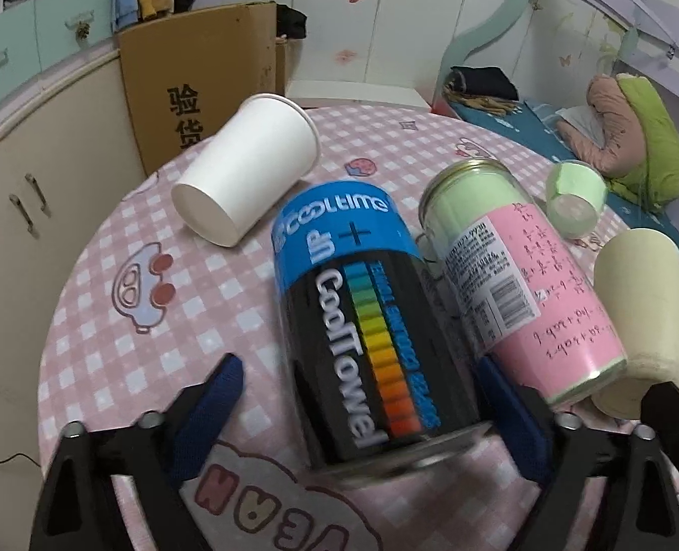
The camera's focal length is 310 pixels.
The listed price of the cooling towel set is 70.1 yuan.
**What is the distance between the camera and the spot at pixel 264,48? No need to be exact. Say it as you would aloud.**
Seventy-three centimetres

**I'm wondering how far the CoolTowel can at pixel 359,324 is from the spot at pixel 415,71. No need to be exact. Say it as you would aloud.**
One hundred sixty-four centimetres

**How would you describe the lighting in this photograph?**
The scene is fairly evenly lit, without any deep shadows across the table.

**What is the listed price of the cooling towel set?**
The listed price of the cooling towel set is 70.1 yuan.

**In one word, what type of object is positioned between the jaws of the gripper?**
Can

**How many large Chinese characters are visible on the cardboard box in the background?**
Two characters

**Would you say the CoolTowel can at pixel 359,324 sits under 5 centimetres away from the camera?**
No

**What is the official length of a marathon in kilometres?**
42.195 kilometres

**What's the distance to the spot at pixel 194,101 from the camera position? No need to be exact. Say it as you would aloud.**
Seventy-four centimetres

